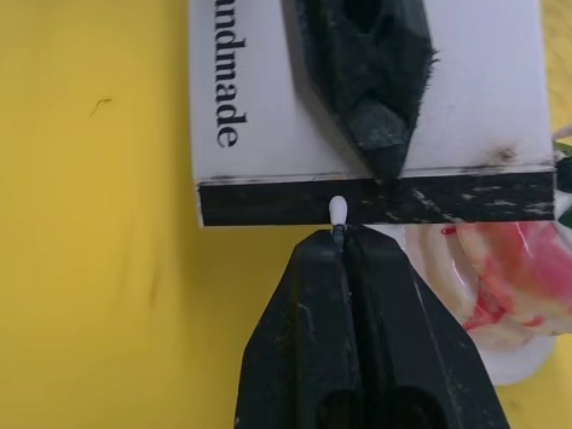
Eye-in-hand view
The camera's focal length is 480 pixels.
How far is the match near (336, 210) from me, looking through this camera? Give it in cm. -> Close to 10.9cm.
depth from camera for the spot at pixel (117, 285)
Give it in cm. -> 16.9cm or so.
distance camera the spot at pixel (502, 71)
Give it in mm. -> I'd say 100mm.
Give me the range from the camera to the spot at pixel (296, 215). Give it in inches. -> Somewhere near 4.5in.
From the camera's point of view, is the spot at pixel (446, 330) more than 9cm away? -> No.
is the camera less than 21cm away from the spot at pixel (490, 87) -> Yes.
